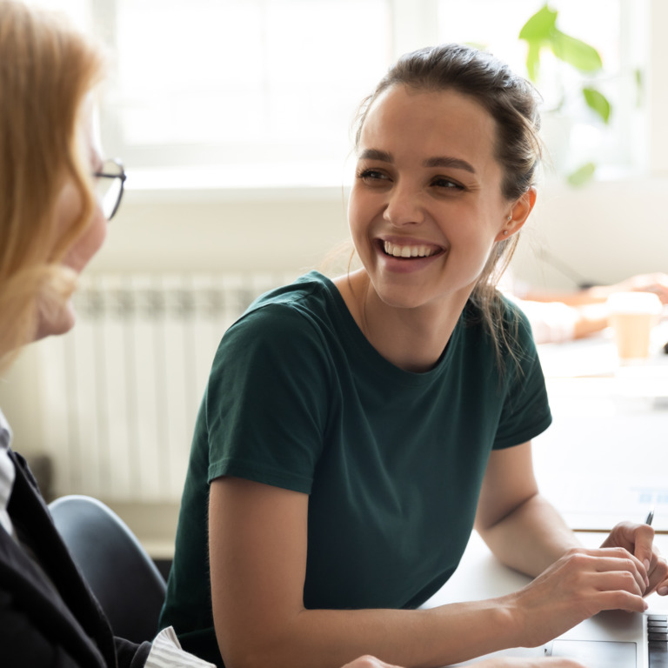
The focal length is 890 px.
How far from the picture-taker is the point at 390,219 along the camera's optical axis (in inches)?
42.3

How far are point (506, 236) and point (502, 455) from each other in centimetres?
31

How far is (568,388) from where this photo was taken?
1.66 m

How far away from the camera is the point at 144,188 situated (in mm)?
2641

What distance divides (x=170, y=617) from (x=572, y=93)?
1842 millimetres

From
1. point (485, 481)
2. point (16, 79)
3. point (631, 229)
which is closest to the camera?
point (16, 79)

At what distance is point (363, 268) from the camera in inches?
46.9

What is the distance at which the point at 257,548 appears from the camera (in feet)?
2.96

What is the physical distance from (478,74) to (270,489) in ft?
1.85

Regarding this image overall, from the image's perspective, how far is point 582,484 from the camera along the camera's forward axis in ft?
4.47

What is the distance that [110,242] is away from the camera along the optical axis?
2.71 meters

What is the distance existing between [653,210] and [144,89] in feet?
5.25

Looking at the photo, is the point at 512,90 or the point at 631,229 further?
the point at 631,229

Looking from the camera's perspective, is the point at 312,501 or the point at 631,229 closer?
the point at 312,501

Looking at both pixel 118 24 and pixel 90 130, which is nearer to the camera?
pixel 90 130

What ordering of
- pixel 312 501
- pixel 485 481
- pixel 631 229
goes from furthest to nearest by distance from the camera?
pixel 631 229
pixel 485 481
pixel 312 501

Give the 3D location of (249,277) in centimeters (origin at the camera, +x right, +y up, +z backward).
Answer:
(-24, 16, -258)

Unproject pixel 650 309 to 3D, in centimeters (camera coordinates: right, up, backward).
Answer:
(65, 5, -183)

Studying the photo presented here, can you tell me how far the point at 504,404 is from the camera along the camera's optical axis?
1.25 metres

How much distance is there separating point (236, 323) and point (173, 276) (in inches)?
64.1

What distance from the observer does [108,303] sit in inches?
105

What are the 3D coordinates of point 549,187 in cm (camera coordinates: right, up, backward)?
(58, 40, -242)

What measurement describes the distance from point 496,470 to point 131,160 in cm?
199
